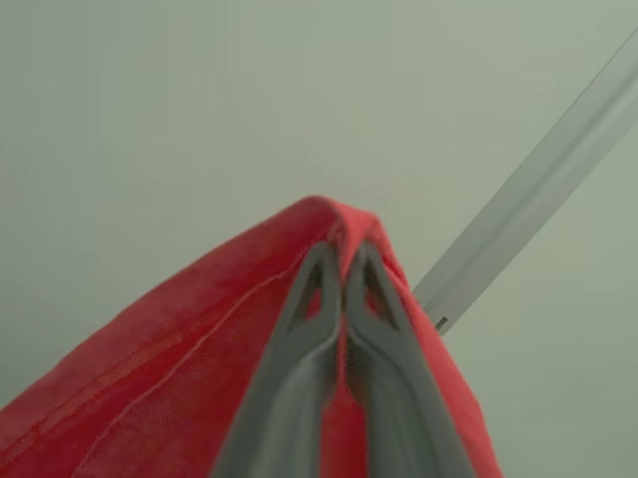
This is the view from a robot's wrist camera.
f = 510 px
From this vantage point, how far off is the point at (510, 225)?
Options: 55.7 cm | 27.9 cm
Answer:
55.7 cm
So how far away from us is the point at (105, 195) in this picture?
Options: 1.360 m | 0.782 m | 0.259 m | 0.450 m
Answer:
0.450 m
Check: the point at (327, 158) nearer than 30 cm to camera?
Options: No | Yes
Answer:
No
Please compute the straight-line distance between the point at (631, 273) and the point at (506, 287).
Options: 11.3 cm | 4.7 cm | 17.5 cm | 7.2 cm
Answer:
17.5 cm
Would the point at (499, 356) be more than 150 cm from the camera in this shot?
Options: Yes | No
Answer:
No
